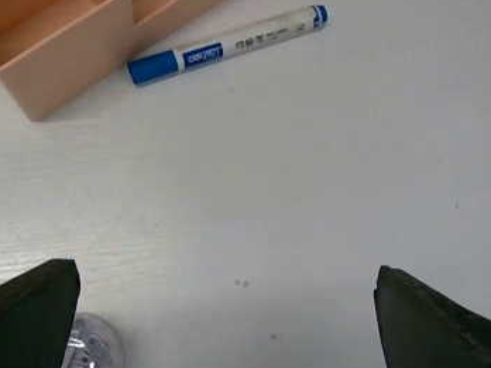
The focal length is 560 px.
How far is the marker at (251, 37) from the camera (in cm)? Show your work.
Physical size ≈ 14.2 cm
Endpoints: (129, 75), (326, 14)
Size in pixels = √((326 − 129)² + (75 − 14)²) = 206 px
Distance from the camera = focal length × physical size / size in pixels = 560 × 14.2 / 206 = 38.6 cm
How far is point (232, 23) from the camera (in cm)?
38.7
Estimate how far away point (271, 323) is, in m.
0.363
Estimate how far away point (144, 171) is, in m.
0.363
